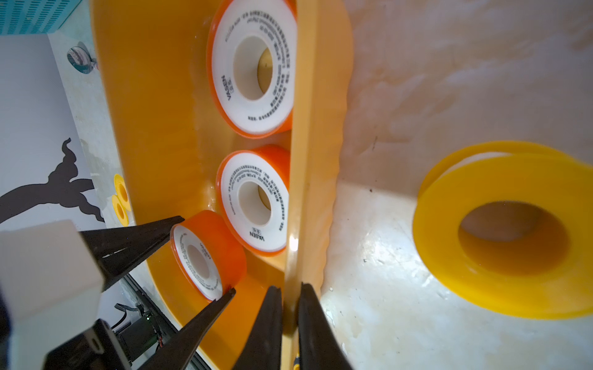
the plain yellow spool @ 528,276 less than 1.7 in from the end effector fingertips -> nope
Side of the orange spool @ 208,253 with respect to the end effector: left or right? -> left
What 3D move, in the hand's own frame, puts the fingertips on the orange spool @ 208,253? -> 2.4 in left / 1.0 in down / 2.0 in forward
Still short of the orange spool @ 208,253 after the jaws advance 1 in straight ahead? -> yep
